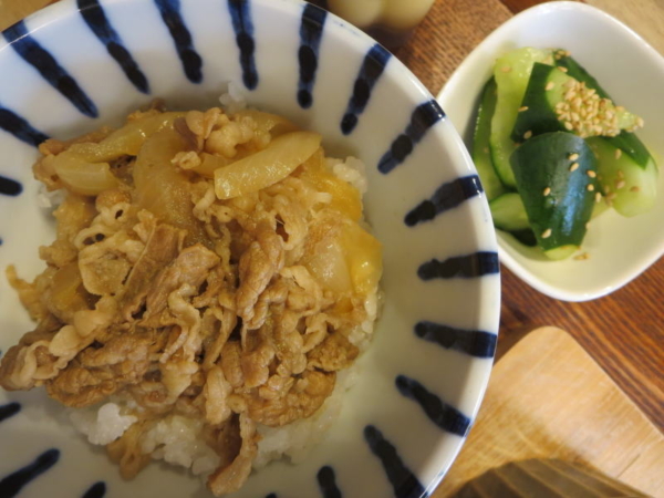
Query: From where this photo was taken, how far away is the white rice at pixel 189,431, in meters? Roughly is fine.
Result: From where the picture was taken, the white rice at pixel 189,431 is about 0.23 meters away.
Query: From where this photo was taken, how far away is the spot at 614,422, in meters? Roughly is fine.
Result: From where the picture was taken, the spot at 614,422 is about 0.28 meters away.
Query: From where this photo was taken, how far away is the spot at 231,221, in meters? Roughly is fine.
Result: From where the picture was taken, the spot at 231,221 is about 0.22 meters away.
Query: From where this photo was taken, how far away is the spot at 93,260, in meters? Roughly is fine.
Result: From where the picture was taken, the spot at 93,260 is about 0.22 meters away.
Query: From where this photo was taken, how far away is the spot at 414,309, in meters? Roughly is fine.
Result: From where the picture was taken, the spot at 414,309 is about 0.23 meters away.
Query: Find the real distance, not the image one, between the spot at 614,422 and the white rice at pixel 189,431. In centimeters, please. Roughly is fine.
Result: The white rice at pixel 189,431 lies at a distance from the spot at 614,422 of about 16 centimeters.
